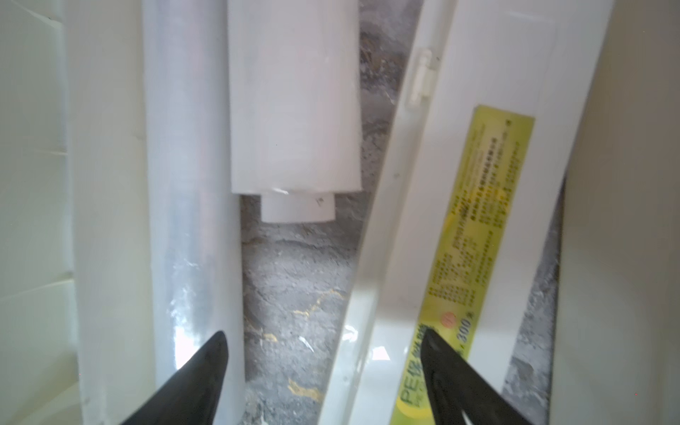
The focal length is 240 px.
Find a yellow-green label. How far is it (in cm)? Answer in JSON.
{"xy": [499, 133], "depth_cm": 12.1}
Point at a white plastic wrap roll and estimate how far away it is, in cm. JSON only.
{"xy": [294, 41], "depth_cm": 11.1}
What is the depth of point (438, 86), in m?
0.12
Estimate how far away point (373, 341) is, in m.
0.13
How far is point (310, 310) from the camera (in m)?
0.17
